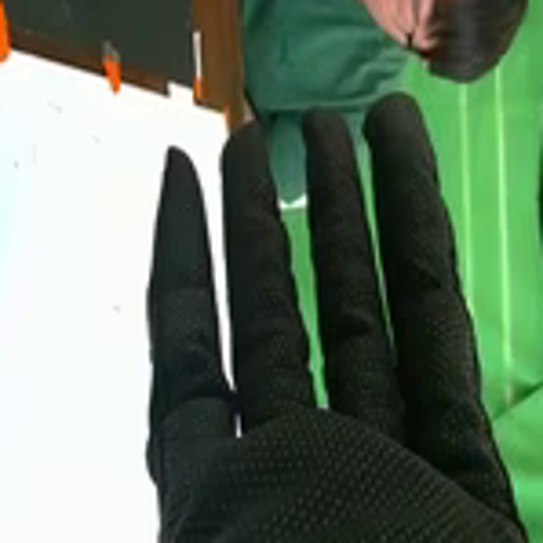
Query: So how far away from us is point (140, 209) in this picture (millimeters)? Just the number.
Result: 307
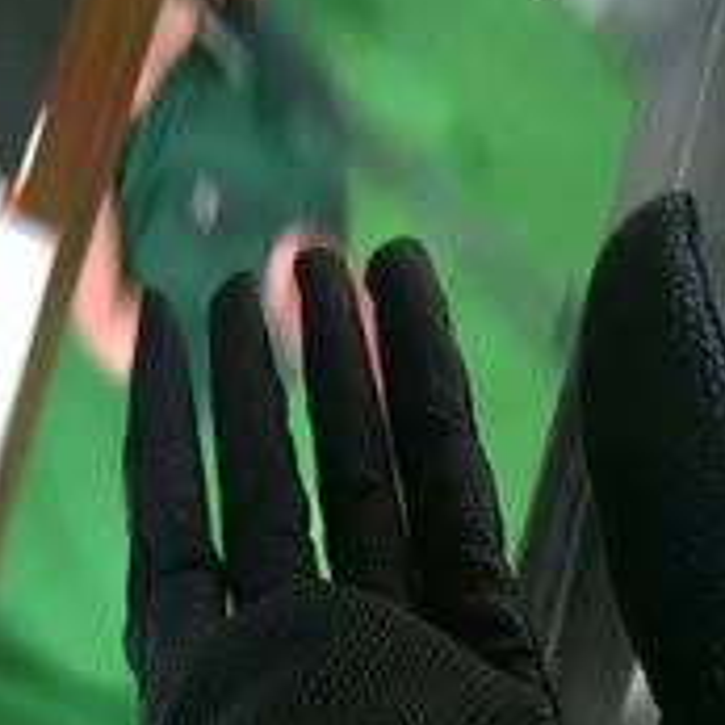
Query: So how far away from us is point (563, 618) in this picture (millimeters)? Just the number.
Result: 2825
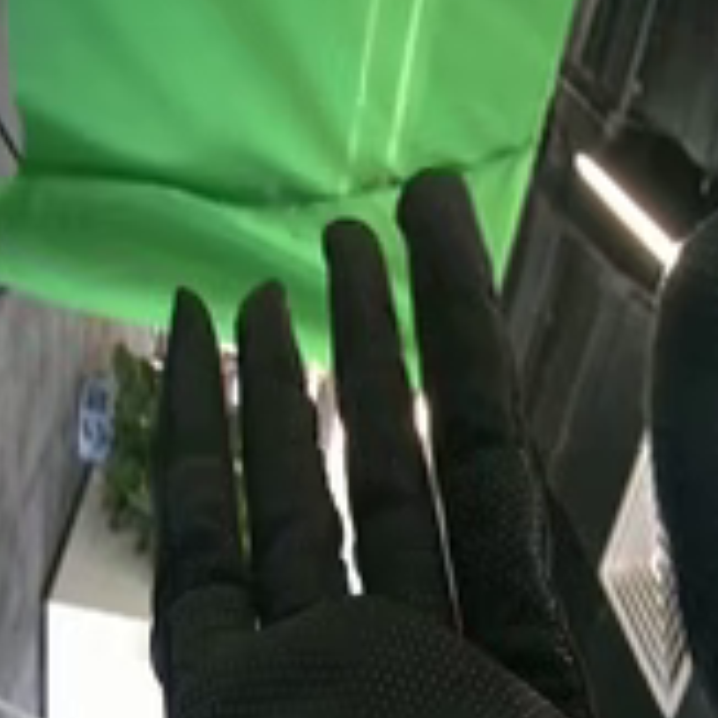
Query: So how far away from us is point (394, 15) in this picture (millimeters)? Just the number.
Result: 1355
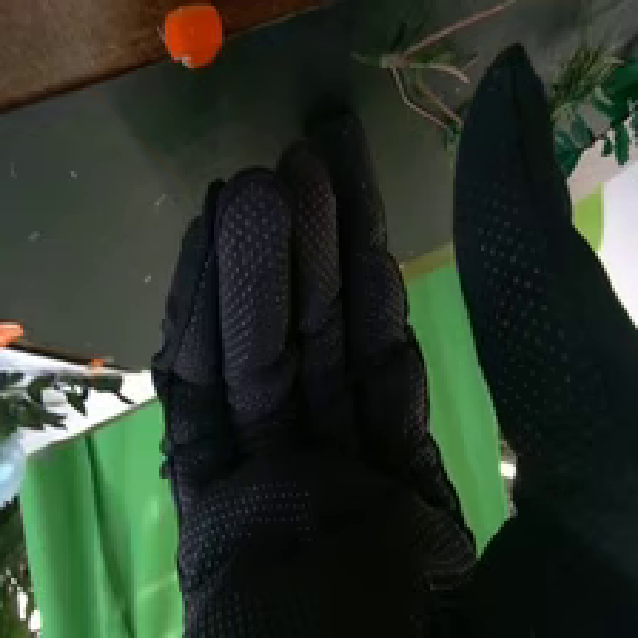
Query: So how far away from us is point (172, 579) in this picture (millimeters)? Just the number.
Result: 1330
